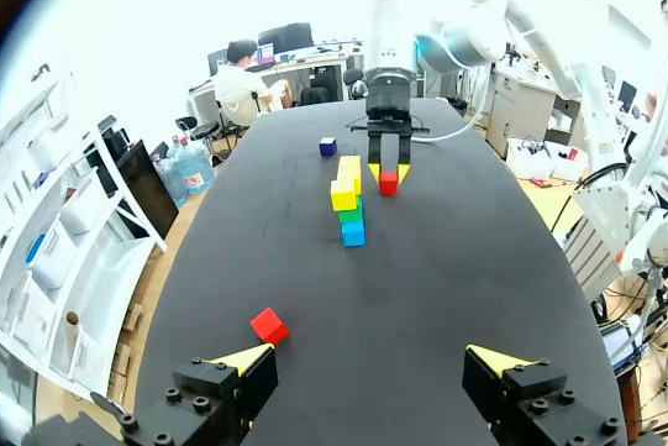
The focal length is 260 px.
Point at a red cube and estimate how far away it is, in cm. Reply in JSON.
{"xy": [267, 323], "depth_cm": 27.8}
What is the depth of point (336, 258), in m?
0.368
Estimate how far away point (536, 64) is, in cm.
197.9
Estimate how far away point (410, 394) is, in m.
0.246
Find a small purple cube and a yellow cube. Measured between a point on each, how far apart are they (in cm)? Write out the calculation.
Small purple cube: pixel (327, 146), depth ≈ 53.8 cm
Yellow cube: pixel (341, 189), depth ≈ 32.6 cm
Difference in the image plane ≈ 16.6 cm
Depth difference = 53.8 − 32.6 = 21.2 cm
Total distance = √(difference in the image plane² + depth difference²) = √(16.6² + 21.2²) = 26.9 cm
